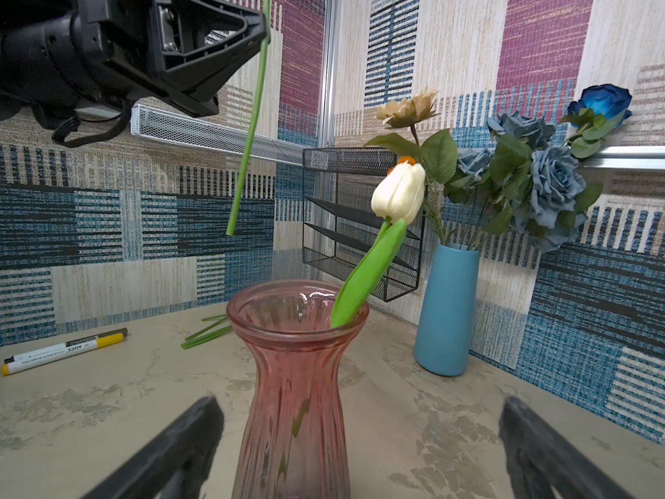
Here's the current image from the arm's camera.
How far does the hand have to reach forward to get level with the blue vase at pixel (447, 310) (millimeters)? 339 mm
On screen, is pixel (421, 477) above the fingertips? No
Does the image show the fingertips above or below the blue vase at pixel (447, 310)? Below
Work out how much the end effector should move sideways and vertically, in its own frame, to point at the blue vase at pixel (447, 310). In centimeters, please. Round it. Right by 16 cm, down by 22 cm
